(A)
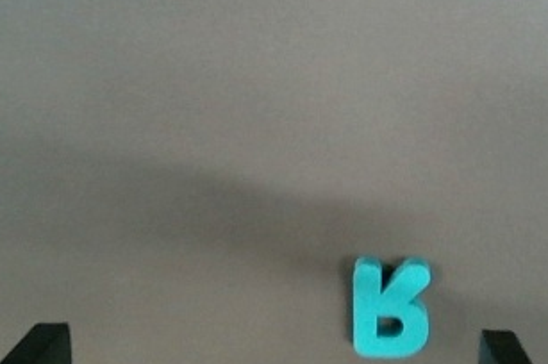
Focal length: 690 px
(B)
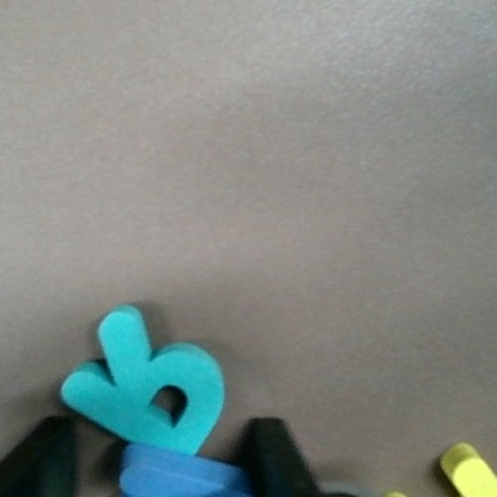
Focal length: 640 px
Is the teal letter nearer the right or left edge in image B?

left

